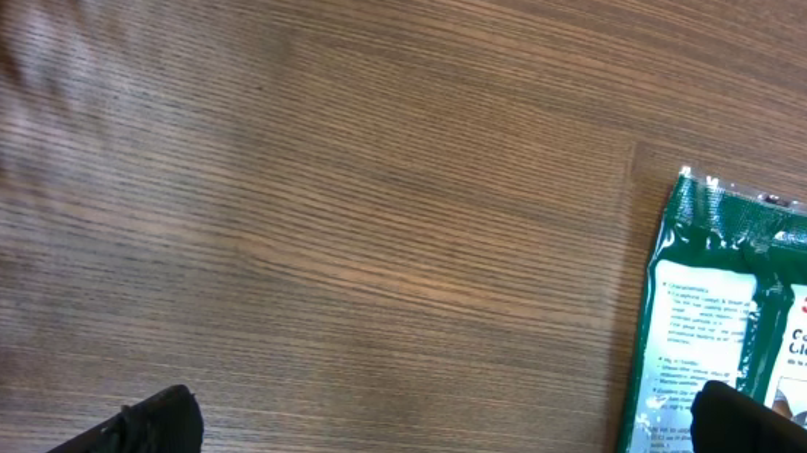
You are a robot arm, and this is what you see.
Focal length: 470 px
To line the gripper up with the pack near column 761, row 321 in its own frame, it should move 16.3 cm to the right and 7.0 cm down.
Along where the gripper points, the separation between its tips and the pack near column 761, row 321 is 13.0 cm.
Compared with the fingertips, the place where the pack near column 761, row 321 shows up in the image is higher.
